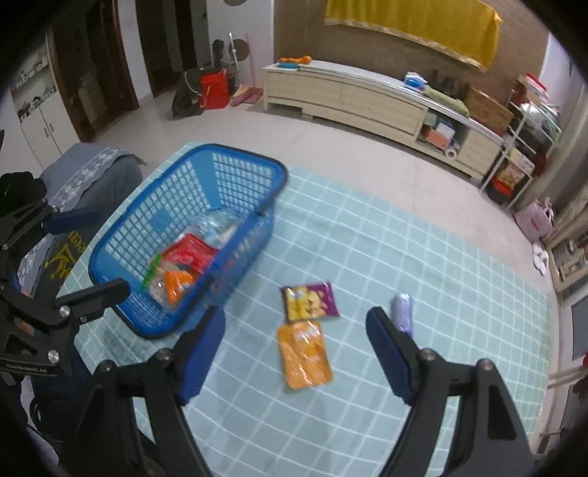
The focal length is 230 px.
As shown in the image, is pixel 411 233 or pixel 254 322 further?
pixel 411 233

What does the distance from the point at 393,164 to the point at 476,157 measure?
65.6 centimetres

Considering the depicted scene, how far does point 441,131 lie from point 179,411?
1.642 meters

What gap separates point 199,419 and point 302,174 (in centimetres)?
48.0

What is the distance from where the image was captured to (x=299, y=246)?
0.369 metres

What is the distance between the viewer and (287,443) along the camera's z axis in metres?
0.211

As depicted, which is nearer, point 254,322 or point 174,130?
point 254,322

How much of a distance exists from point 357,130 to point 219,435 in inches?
66.49

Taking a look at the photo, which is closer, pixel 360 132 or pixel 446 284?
pixel 446 284

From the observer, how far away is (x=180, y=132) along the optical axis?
1382 mm

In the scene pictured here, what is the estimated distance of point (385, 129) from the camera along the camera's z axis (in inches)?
49.64

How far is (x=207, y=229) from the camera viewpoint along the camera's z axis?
32.4 centimetres

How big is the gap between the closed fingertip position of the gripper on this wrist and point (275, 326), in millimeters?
186

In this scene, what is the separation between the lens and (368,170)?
1165 millimetres

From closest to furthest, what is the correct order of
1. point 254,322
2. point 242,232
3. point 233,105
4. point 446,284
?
1. point 242,232
2. point 254,322
3. point 446,284
4. point 233,105

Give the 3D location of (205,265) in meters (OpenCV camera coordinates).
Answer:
(-0.111, 0.020, 0.265)

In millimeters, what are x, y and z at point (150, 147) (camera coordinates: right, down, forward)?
(-1076, -762, 1298)

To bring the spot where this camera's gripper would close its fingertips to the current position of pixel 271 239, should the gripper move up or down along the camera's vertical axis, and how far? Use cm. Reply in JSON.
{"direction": "up", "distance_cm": 5.3}

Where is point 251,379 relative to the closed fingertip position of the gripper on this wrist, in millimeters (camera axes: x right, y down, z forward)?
(-59, 135, 129)

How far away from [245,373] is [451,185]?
4.976 feet

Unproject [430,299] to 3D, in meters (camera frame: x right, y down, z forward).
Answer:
(0.228, 0.085, 0.322)

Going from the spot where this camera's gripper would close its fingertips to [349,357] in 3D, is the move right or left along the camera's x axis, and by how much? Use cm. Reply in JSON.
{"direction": "right", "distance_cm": 7.3}

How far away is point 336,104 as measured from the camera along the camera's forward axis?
1262 mm

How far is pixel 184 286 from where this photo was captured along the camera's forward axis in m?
0.241

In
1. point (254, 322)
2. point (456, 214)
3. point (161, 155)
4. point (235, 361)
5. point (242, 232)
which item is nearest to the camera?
point (242, 232)

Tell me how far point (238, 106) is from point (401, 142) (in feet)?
4.353

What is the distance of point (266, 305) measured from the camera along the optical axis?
0.314 metres
